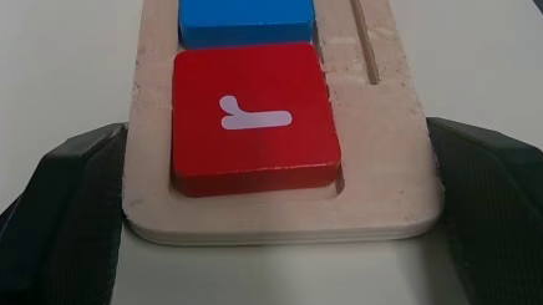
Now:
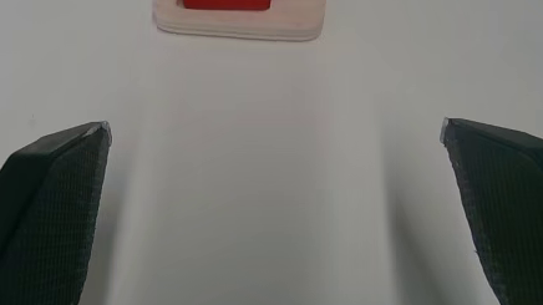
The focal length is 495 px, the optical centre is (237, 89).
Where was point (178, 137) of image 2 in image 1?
out of view
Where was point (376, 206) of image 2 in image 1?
out of view
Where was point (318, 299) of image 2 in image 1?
out of view
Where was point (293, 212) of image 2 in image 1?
out of view
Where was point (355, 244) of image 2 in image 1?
out of view
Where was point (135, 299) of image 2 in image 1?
out of view
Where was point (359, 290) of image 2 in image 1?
out of view
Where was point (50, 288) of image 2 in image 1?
on the gripper
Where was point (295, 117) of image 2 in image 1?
out of view
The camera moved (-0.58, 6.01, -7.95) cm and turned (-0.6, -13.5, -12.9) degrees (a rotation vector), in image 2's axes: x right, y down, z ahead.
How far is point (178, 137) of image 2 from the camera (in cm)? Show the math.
In image 1: out of view, so can't triangulate
Depth ≈ 14.4 cm
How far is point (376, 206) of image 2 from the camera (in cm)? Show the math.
In image 1: out of view, so can't triangulate
Depth ≈ 12.8 cm
